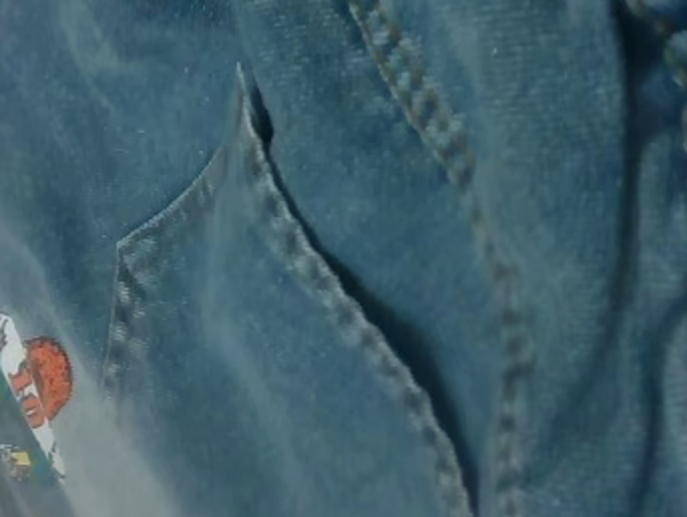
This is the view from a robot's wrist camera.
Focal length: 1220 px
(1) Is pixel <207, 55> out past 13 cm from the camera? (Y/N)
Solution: Y
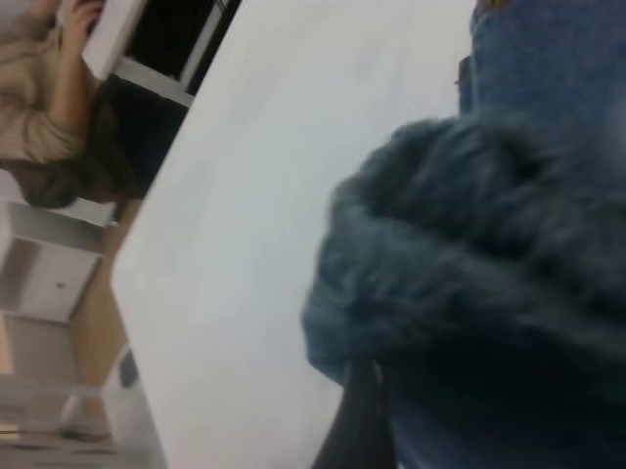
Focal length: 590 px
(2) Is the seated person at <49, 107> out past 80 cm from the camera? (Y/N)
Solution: Y
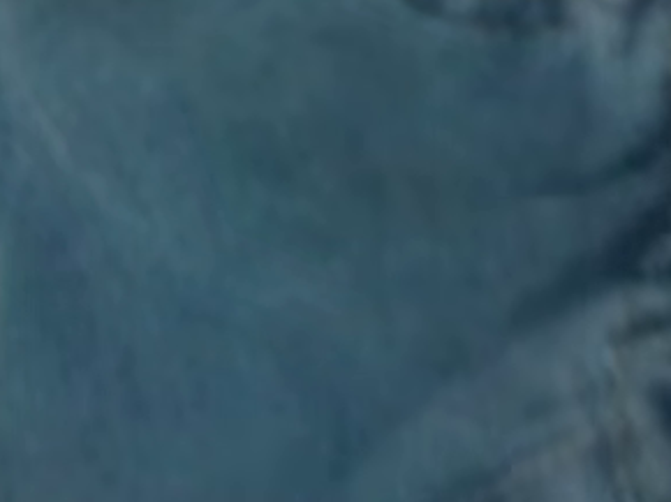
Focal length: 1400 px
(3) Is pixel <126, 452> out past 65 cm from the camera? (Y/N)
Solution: N
